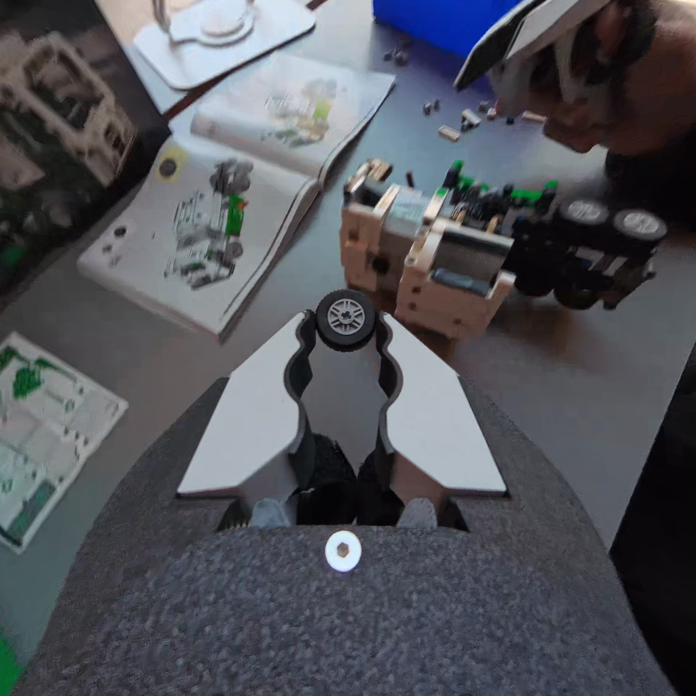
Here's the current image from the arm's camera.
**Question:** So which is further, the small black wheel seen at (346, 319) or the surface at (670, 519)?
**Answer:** The surface at (670, 519).

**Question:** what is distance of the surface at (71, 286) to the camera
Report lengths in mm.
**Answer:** 284 mm.

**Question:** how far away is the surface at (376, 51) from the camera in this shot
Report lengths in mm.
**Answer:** 386 mm.

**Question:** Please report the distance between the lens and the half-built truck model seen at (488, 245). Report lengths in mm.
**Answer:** 176 mm.

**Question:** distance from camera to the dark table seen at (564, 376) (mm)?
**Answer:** 233 mm.

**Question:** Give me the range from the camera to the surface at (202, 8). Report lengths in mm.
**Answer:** 426 mm.

